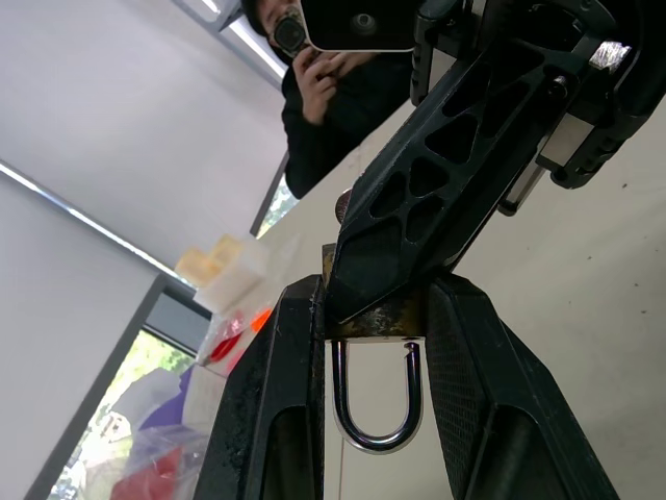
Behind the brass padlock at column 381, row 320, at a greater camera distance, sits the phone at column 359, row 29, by 5.0 cm.
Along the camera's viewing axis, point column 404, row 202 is 8.8 cm out.
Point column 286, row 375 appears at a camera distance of 6.3 cm.
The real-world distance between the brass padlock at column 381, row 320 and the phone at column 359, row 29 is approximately 10.1 cm.
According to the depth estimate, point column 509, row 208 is 12.8 cm from the camera.
